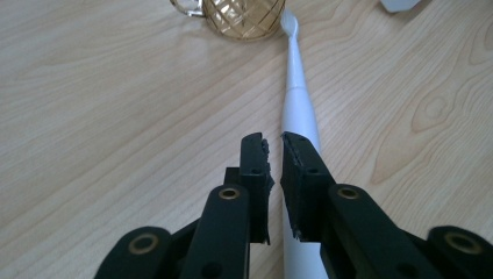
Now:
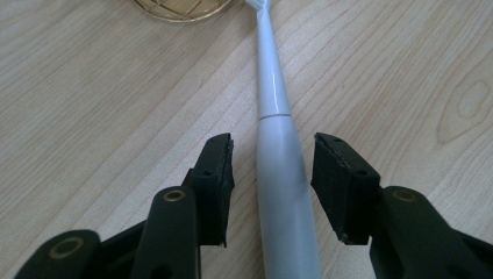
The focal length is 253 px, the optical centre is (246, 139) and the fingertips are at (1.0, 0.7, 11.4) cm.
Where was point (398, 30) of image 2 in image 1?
[380, 63]
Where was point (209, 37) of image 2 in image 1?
[255, 52]
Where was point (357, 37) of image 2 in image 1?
[353, 63]
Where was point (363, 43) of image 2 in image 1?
[357, 67]
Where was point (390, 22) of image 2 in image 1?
[374, 57]
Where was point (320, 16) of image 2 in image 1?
[328, 49]
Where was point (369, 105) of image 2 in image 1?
[361, 102]
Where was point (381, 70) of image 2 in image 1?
[370, 83]
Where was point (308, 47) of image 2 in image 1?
[320, 64]
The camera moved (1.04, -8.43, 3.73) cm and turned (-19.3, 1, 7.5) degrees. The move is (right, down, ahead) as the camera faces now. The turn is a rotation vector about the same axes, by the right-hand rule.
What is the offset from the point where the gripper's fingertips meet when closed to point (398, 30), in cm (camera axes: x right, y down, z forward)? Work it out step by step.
Match in image 1: (380, 63)
Lens distortion: small
Without the rotation = (380, 63) rotated by (19.3, -1, -7.5) degrees = (381, -65)
Parallax in y = -65 − 30 = -95 px
Pixels from centre = -65 − 139 = -204 px
Depth = (focal length × move down − pixels from centre × move ahead) ÷ parallax = (253 × (-8.43) − (-204) × 3.73) ÷ (-95) = (-2132.79 − (-760.92)) ÷ (-95) = -1371.87 ÷ (-95) = 14.4 cm
Right of the camera = (x − centre x) × depth ÷ focal length = (398 − 246) × 14.4 ÷ 253 = 8.7 cm
Down from the camera = (y − centre y) × depth ÷ focal length = (30 − 139) × 14.4 ÷ 253 = -6.2 cm
Offset = (right, down, depth) − fingertips = (8.7, -6.2, 14.4) − (1.0, 0.7, 11.4) = (7.7, -6.9, 3.0) cm
Between the fingers? no
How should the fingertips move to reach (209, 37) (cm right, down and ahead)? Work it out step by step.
Match in image 1: (255, 52)
Lens distortion: small
Without the rotation = (255, 52) rotated by (19.3, -1, -7.5) degrees = (232, -61)
Parallax in y = -61 − 37 = -98 px
Pixels from centre = -61 − 139 = -200 px
Depth = (focal length × move down − pixels from centre × move ahead) ÷ parallax = (253 × (-8.43) − (-200) × 3.73) ÷ (-98) = (-2132.79 − (-746)) ÷ (-98) = -1386.79 ÷ (-98) = 14.2 cm
Right of the camera = (x − centre x) × depth ÷ focal length = (209 − 246) × 14.2 ÷ 253 = -2.1 cm
Down from the camera = (y − centre y) × depth ÷ focal length = (37 − 139) × 14.2 ÷ 253 = -5.7 cm
Offset = (right, down, depth) − fingertips = (-2.1, -5.7, 14.2) − (1.0, 0.7, 11.4) = (-3.1, -6.4, 2.8) cm
Between the fingers? no
